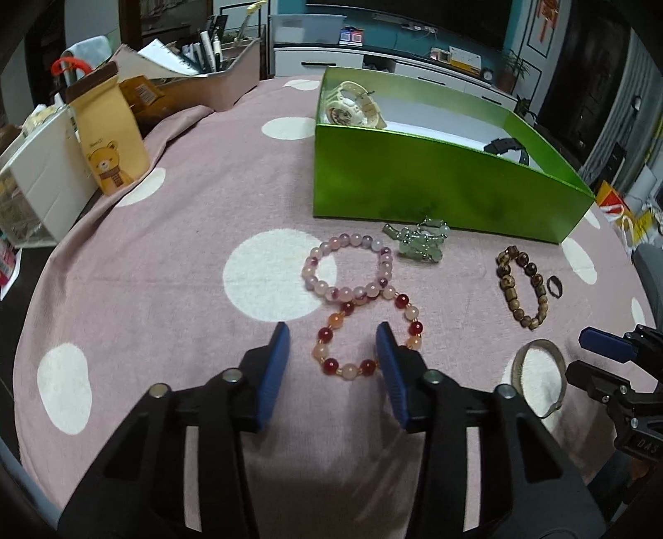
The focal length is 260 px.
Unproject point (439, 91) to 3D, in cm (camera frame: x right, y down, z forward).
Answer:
(14.3, -22.6, 25.8)

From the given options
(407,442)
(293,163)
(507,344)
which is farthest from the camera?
(293,163)

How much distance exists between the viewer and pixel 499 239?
7.51 inches

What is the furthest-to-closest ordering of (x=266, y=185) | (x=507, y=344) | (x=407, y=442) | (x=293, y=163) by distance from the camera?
(x=293, y=163) → (x=266, y=185) → (x=507, y=344) → (x=407, y=442)

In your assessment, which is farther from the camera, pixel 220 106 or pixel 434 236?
pixel 220 106

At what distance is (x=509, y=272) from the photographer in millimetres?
162

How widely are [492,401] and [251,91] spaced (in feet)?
1.678

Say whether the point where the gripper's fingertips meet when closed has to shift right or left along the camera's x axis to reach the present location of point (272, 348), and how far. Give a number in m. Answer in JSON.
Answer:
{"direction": "left", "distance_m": 0.023}

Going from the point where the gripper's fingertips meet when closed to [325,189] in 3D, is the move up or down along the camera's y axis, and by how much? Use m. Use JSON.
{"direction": "up", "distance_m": 0.083}

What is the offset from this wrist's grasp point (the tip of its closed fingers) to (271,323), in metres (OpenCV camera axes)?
(-0.033, -0.001, 0.005)

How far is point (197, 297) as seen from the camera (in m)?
0.140

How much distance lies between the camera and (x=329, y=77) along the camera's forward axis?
0.253 metres

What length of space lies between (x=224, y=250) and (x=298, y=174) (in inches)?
3.89

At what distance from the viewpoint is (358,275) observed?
15.9cm

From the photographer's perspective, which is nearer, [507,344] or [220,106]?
[507,344]

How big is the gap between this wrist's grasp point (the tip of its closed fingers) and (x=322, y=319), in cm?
1.1

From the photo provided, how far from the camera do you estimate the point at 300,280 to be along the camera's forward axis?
0.154 meters

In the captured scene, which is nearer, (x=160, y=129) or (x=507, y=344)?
(x=507, y=344)

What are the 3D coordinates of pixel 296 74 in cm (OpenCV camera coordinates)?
(-23.8, -128.7, 137.9)

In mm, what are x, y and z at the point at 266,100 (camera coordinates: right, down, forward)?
(-102, -255, 333)

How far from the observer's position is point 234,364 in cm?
12.0

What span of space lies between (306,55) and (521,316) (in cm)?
182.4

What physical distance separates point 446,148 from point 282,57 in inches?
69.08

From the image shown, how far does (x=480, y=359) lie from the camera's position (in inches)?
5.08

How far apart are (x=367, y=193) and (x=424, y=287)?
7.2cm

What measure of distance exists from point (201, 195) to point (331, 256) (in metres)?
0.127

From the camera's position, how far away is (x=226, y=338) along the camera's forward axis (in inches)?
5.02
